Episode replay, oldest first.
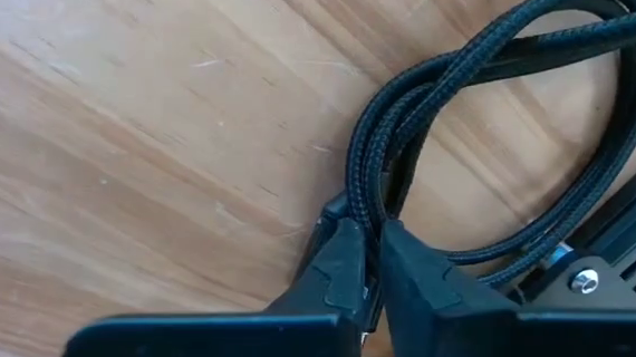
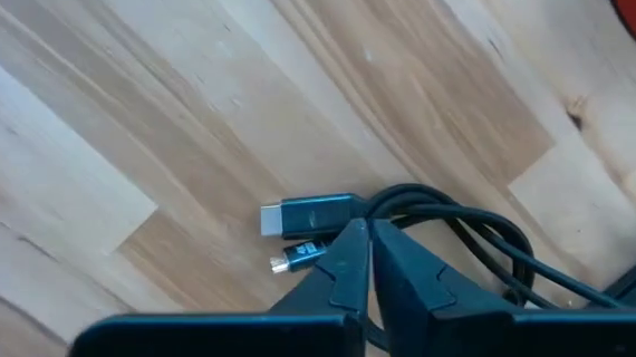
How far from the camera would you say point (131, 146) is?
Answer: 7.1 inches.
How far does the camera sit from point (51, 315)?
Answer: 7.9 inches.
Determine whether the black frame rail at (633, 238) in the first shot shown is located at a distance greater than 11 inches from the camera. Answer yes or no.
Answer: No.
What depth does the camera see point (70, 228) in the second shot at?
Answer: 7.4 inches.
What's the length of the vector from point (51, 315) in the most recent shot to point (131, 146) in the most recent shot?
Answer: 4.0 inches.
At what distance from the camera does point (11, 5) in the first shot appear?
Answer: 3.1 inches.
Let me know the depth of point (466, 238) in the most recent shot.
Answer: 7.4 inches.
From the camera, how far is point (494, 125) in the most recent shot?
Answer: 7.1 inches.
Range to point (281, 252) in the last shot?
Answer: 7.5 inches.
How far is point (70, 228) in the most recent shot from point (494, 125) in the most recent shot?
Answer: 8.7 inches.
